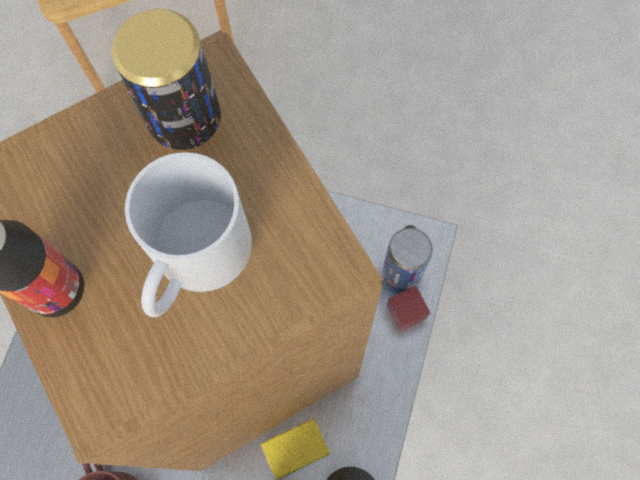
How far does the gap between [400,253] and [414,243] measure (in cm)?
2.6

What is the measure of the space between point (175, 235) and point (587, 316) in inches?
62.70

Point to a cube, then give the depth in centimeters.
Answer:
[408,308], 116.5 centimeters

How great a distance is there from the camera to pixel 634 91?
2185mm

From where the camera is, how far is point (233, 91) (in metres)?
0.686

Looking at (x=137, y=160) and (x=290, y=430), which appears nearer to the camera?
(x=137, y=160)

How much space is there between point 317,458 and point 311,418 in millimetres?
67

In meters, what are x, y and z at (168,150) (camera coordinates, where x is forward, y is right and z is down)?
(0.669, -0.134, -0.079)

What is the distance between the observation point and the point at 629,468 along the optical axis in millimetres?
1873

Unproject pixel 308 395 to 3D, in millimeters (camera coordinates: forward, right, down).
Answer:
(1035, -16, 212)

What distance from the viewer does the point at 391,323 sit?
1207mm

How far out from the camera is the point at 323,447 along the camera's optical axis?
44.24 inches

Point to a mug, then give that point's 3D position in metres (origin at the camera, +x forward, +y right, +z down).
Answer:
[104, 477], at (1.136, -0.322, 0.355)

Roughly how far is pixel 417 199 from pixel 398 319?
966 millimetres

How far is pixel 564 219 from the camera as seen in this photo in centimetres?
207.1

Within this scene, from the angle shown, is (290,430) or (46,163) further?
(290,430)

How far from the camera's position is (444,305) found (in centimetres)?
200.4

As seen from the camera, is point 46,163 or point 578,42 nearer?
point 46,163

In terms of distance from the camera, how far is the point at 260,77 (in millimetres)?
2216
